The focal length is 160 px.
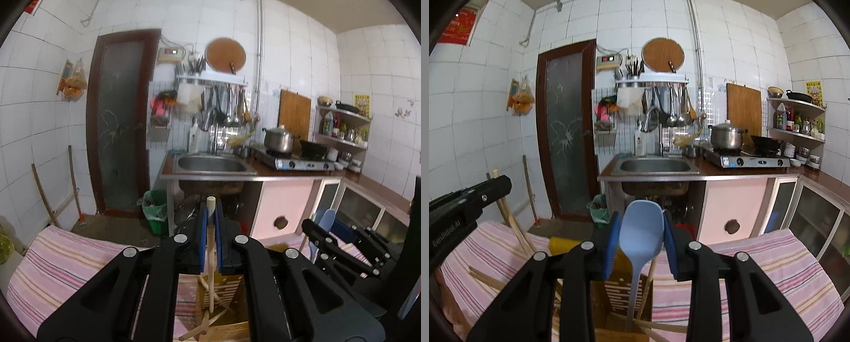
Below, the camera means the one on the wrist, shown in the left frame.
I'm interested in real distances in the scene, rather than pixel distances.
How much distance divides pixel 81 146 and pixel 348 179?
2.510 meters

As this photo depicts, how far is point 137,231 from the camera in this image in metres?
1.336

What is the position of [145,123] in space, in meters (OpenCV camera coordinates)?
(-0.551, -0.374, 1.280)

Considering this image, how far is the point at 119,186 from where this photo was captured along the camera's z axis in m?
1.422

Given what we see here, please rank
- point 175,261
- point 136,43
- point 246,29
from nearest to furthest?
1. point 175,261
2. point 136,43
3. point 246,29

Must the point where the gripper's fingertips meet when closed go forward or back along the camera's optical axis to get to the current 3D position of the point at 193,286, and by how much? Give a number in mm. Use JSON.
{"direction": "forward", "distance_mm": 131}

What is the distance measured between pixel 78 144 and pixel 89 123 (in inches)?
9.70

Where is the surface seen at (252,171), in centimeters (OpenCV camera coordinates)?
(26.6, 2.6, 102.3)

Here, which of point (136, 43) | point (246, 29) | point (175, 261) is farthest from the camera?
point (246, 29)

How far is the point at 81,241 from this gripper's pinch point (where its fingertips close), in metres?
0.413

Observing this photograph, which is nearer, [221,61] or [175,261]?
[175,261]

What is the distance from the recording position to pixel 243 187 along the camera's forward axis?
3.837ft

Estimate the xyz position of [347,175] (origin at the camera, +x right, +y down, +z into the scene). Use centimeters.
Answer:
(134.3, 7.8, 117.3)

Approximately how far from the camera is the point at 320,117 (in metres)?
1.524

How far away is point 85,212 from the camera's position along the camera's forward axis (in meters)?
1.390

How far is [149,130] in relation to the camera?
129.0 centimetres

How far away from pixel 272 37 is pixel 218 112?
108.1 centimetres

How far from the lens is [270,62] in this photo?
1.268 m

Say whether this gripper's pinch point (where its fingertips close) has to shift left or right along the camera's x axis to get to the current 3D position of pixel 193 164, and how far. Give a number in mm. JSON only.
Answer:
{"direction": "left", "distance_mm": 113}

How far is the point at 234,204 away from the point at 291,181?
1.700 feet

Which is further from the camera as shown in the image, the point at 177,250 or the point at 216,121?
the point at 216,121

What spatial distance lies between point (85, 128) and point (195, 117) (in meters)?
1.060

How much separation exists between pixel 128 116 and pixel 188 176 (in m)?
0.860

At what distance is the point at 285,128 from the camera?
1474mm

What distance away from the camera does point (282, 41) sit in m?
1.204

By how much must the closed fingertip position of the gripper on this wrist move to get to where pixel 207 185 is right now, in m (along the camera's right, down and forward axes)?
(-0.019, 0.071, 0.856)

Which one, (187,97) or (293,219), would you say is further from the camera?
(293,219)
